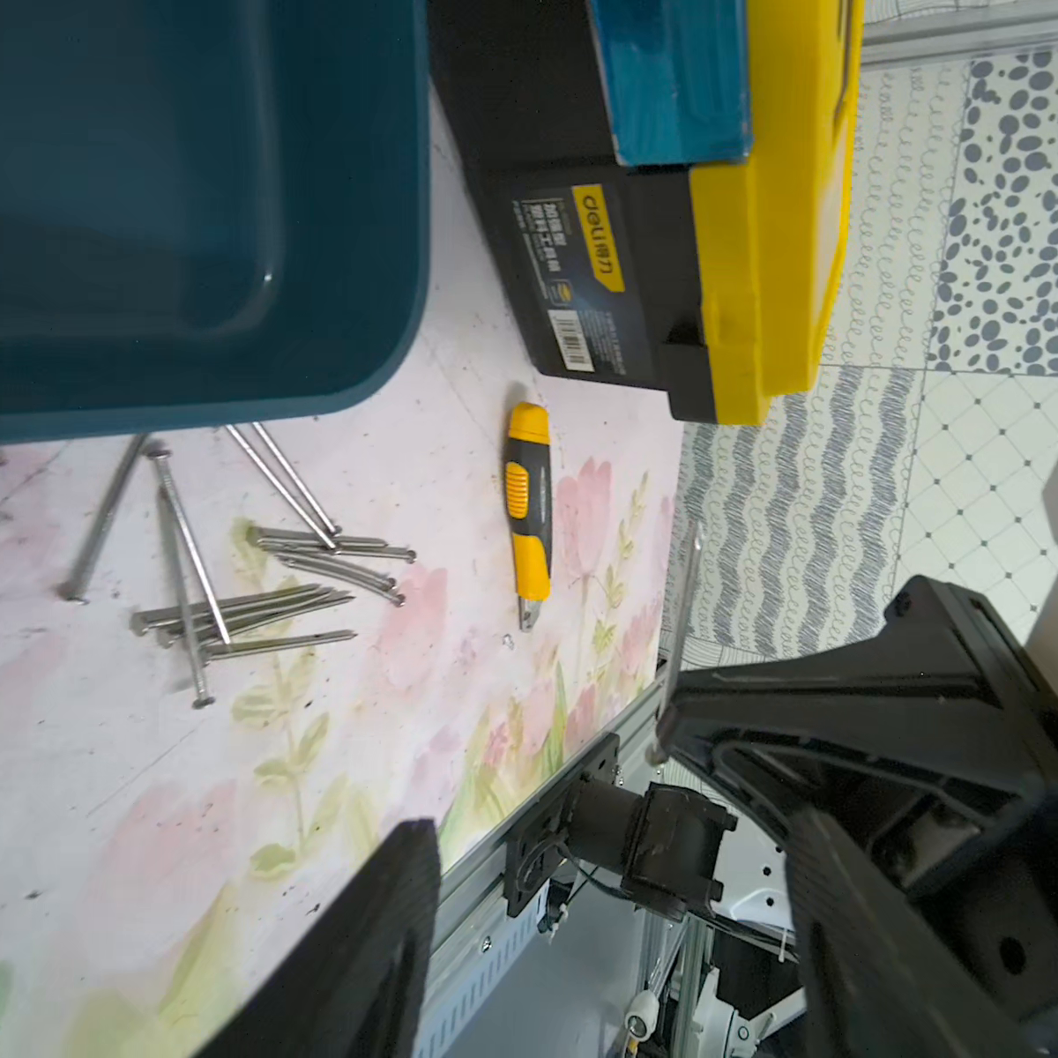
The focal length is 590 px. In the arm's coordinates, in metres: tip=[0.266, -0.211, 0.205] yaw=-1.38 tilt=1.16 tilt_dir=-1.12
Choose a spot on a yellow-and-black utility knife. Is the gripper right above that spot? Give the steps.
Yellow-and-black utility knife: at (527, 475)
Where the gripper would land: (12, 640)
Error right in the image ≈ 0.245 m
Error up in the image ≈ 0.009 m
Image right, in the arm's axes = (cos(yaw), sin(yaw)) = (cos(-1.38), sin(-1.38)) = (0.190, -0.982)
Image up, in the arm's axes = (-sin(yaw), cos(yaw)) = (0.982, 0.190)
Move = error right × image right + error up × image up = 0.245 × (0.190, -0.982) + 0.009 × (0.982, 0.190) = (0.055, -0.239) m
Target = tip + move = (0.266, -0.211) + (0.055, -0.239) = (0.321, -0.450) m
Distance to move = √(0.055² + (-0.239)²) = 0.245 m
Lined up (within 0.02 m)? 0.245 ≥ 0.02, so no
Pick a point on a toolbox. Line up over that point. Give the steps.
Toolbox: at (667, 270)
Where the gripper would land: (12, 640)
Error right in the image ≈ 0.224 m
Error up in the image ≈ 0.115 m
Image right, in the arm's axes = (cos(yaw), sin(yaw)) = (cos(-1.38), sin(-1.38)) = (0.190, -0.982)
Image up, in the arm's axes = (-sin(yaw), cos(yaw)) = (0.982, 0.190)
Move = error right × image right + error up × image up = 0.224 × (0.190, -0.982) + 0.115 × (0.982, 0.190) = (0.155, -0.198) m
Target = tip + move = (0.266, -0.211) + (0.155, -0.198) = (0.421, -0.409) m
Distance to move = √(0.155² + (-0.198)²) = 0.251 m
Lined up before moving (within 0.02 m)? 0.251 ≥ 0.02, so no
